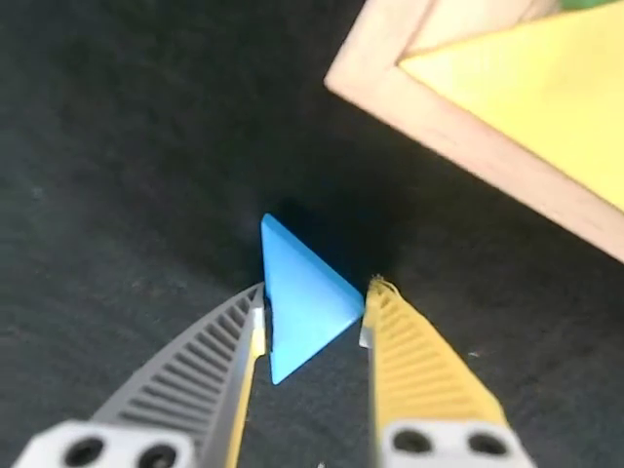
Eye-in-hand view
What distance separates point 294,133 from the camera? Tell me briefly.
Point 294,133 sits 99 millimeters from the camera.
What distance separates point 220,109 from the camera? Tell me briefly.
Point 220,109 sits 96 millimeters from the camera.
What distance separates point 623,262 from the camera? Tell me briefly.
Point 623,262 sits 120 millimeters from the camera.
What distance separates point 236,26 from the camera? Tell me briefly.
Point 236,26 sits 89 millimeters from the camera.
